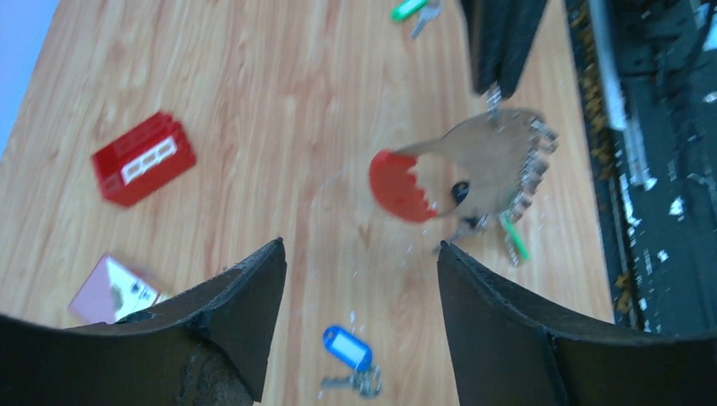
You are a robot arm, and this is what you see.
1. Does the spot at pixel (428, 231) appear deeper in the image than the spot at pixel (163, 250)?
No
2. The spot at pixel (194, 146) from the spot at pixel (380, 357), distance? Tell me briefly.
Best guess: 30.9cm.
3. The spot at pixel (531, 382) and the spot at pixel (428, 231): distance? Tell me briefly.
The distance is about 27.0cm.
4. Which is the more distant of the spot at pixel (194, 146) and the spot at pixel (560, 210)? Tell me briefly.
The spot at pixel (194, 146) is the farther one.
